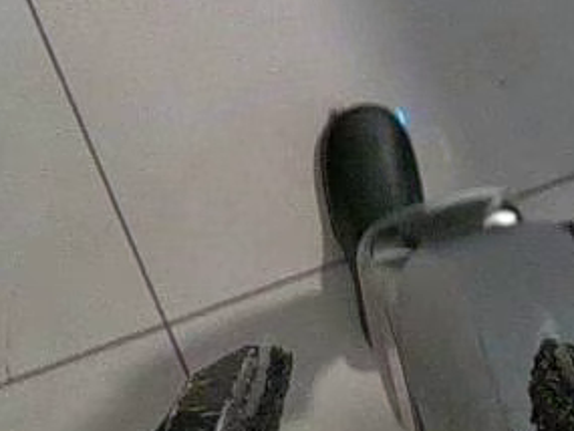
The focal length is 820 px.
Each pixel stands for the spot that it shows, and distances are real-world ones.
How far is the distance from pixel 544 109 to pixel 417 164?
0.101m

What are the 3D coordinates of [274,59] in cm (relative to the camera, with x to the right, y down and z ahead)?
(-0.9, -11.1, 58.7)

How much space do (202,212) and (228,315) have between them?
0.079m

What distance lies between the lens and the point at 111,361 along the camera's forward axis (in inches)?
24.06

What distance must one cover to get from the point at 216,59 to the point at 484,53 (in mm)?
193

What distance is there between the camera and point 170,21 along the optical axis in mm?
584

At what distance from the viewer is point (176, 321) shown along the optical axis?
612 mm

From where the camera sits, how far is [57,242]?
59.4 cm

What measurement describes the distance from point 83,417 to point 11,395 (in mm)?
56

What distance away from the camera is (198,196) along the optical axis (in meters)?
0.602

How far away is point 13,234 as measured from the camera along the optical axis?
0.593m

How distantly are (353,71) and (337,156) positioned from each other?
0.064m

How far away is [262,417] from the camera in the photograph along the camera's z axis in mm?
101

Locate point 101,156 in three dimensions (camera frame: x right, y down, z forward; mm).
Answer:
(-133, -42, 591)

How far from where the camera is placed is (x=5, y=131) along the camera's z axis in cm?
58.2

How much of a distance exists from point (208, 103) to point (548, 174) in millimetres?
255

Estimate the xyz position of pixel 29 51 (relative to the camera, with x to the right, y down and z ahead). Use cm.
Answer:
(-18.0, -11.4, 57.3)

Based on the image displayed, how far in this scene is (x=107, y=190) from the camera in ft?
1.949
